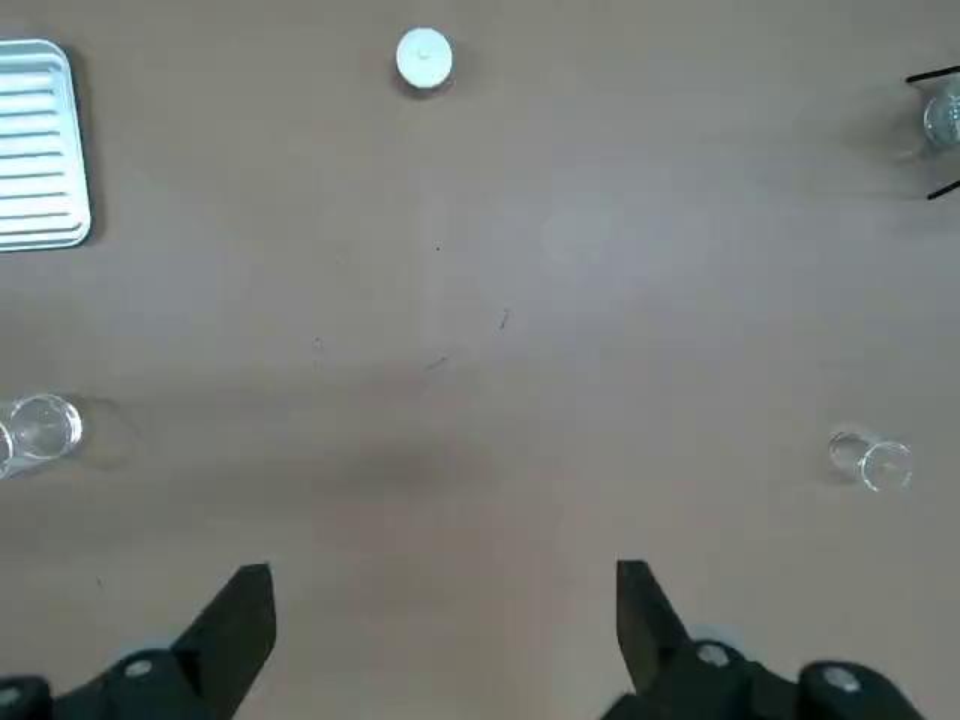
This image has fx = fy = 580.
Width of the small white disc please.
51 millimeters, roughly.
Need depth of the small white disc from the camera.
The small white disc sits about 533 millimeters away.
